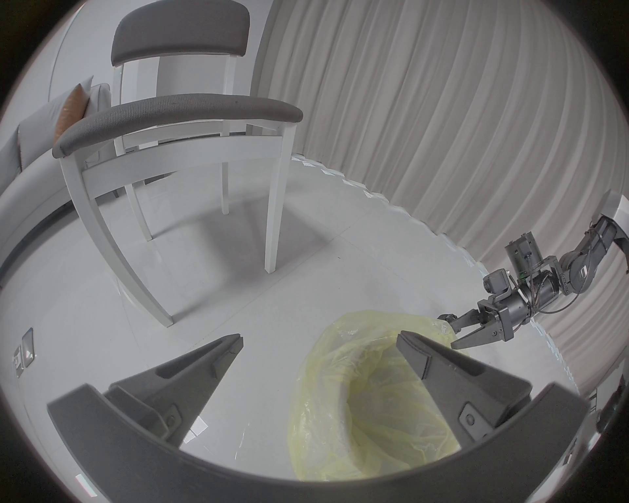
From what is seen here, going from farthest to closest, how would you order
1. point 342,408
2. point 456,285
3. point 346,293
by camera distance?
point 456,285
point 346,293
point 342,408

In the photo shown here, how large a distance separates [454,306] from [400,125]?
1144 mm

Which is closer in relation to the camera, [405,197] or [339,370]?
[339,370]

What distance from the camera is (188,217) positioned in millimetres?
617

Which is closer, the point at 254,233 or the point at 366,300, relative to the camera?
the point at 366,300

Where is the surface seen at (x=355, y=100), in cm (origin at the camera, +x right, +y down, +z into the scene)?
(30.4, -114.7, 98.1)

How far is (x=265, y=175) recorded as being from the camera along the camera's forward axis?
3.489 feet

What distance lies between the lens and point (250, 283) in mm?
493

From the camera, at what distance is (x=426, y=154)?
0.905m

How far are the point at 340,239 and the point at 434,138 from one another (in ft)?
3.158

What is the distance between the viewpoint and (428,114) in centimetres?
76.1

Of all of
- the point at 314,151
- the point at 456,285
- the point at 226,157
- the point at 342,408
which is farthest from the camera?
the point at 314,151

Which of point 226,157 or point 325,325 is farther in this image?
point 325,325

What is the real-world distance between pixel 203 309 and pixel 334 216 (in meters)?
0.725

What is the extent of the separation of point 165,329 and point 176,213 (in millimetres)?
526

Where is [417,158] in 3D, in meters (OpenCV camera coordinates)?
(0.689, -0.630, 0.934)

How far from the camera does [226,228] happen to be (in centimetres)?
62.8

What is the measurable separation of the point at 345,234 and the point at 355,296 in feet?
1.084

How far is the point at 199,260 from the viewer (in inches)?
19.47

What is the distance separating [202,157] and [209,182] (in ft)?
2.798

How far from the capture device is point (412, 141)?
3.021 ft

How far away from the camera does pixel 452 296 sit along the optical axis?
2.187ft

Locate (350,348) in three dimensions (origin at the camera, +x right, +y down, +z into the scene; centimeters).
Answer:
(4.6, 12.2, 19.6)
